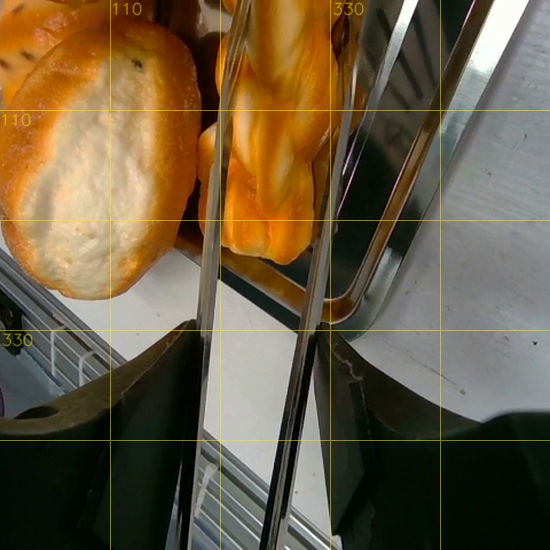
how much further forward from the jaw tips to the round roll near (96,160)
8.2 cm
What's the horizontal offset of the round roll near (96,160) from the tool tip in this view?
left: 7.2 cm
